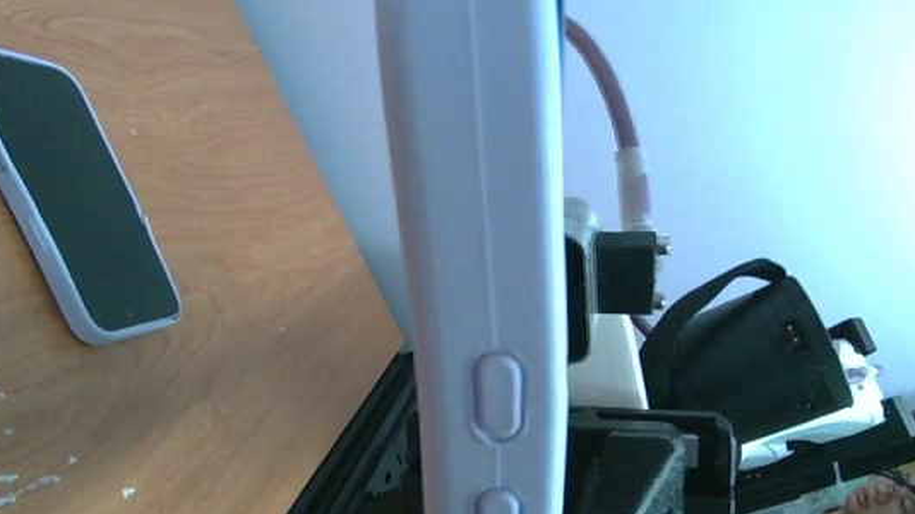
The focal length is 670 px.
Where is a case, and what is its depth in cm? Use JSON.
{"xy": [468, 187], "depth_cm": 4.6}
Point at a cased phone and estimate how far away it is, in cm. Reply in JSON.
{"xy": [62, 187], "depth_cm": 32.9}
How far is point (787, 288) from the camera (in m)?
0.257
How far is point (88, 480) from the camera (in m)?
0.297
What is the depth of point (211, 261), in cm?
44.8
